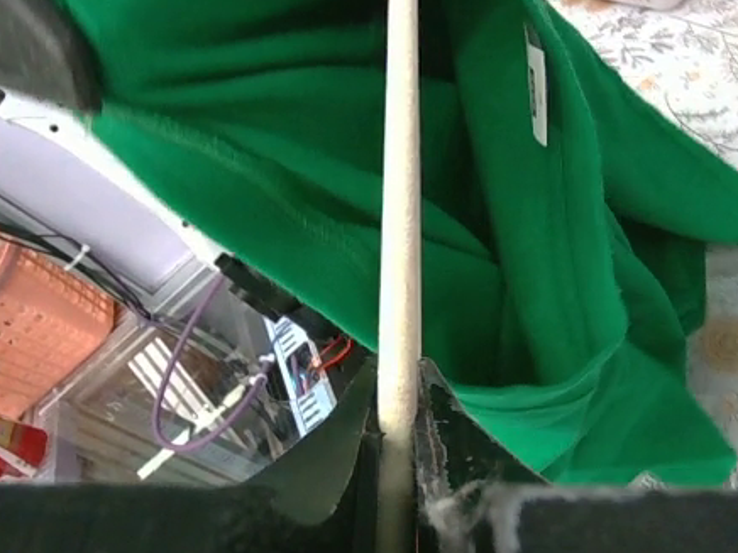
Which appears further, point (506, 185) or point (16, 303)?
point (16, 303)

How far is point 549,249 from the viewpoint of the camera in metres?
0.20

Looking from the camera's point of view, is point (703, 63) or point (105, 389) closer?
point (703, 63)

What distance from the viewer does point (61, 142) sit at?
47.8cm

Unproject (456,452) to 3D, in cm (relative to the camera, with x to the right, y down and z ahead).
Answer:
(1.2, 2.4, 9.0)

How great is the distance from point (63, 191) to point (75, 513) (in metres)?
0.85

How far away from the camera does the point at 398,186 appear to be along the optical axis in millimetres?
122

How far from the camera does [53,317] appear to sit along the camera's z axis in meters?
0.86

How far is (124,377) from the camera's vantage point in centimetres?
93.8

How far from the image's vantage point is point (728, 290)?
427 millimetres

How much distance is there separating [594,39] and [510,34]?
526mm

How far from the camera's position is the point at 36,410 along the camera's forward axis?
0.92 metres

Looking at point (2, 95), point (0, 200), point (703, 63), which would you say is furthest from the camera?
point (0, 200)

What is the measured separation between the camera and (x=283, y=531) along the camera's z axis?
35 millimetres

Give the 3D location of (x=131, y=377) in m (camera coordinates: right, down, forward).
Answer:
(-0.332, 0.142, 0.941)

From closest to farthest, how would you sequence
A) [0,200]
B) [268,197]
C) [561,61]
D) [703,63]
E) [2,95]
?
[268,197] < [561,61] < [2,95] < [703,63] < [0,200]

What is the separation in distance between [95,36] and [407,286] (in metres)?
0.07

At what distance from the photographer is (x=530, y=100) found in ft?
0.63

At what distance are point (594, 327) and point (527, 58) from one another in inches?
3.32

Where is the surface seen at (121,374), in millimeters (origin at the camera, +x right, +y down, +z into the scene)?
(-343, 136, 931)

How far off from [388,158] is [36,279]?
2.672 feet

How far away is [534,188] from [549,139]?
0.01m

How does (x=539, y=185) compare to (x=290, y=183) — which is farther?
(x=539, y=185)
